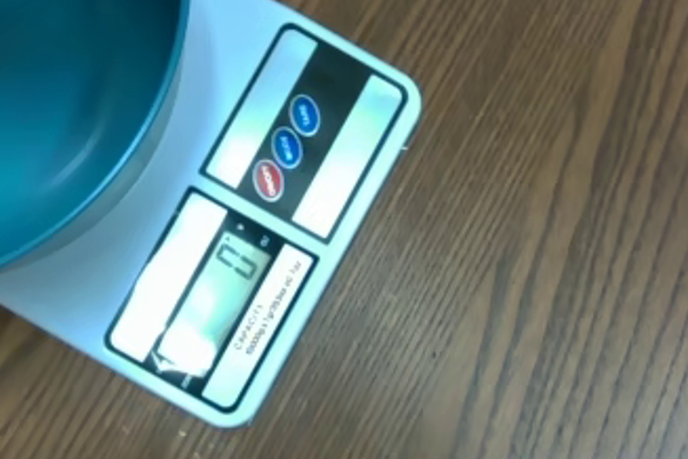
Q: Is the 0.009 metres finger gap wide enough to fit the display?
A: no
Q: what's the camera-frame offset from the display at (234,268) to the scale at (177,289) (left/right, up/down, forward/back)? (Unit: m)
A: left 0.021, then down 0.008, then back 0.001
